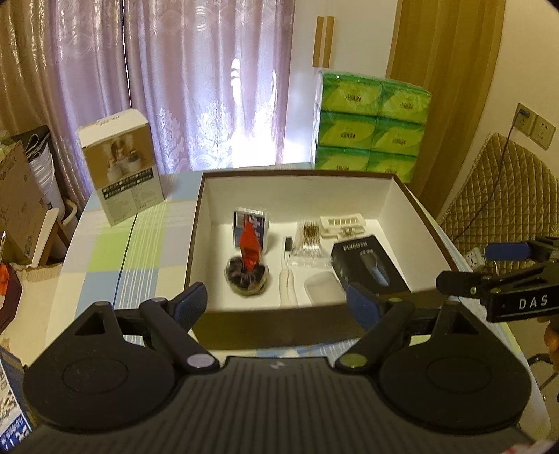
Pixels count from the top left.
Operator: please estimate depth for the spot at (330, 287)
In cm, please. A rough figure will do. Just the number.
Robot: 39
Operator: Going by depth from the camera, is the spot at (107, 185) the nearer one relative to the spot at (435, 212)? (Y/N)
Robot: Y.
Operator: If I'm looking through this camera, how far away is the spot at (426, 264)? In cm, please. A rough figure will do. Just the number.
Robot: 36
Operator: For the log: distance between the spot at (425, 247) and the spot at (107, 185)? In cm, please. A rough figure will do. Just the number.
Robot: 56
